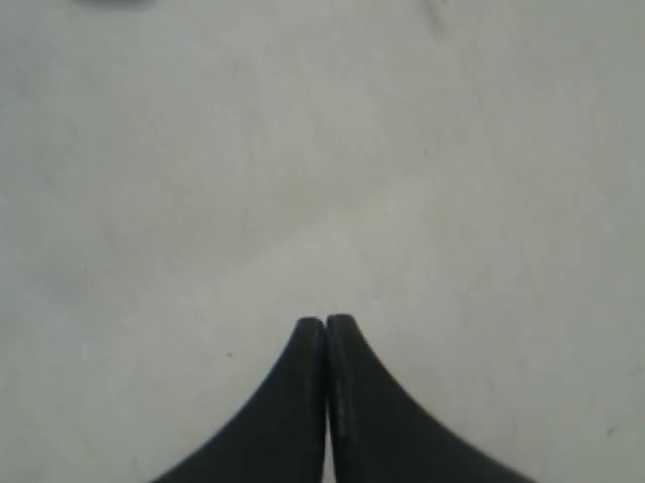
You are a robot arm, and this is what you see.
How much distance separates the camera from the spot at pixel 69,251? [cm]
19.8 cm

please estimate depth for the spot at pixel 185,33
[cm]
19.6 cm

Which would the camera see as farther away: the spot at pixel 295,383 or the spot at pixel 168,200?
the spot at pixel 168,200

Less than 10 cm between the lens and the spot at pixel 450,374? True or false?
false

What's the depth of the spot at pixel 490,398 in this frame? [cm]
26.7 cm

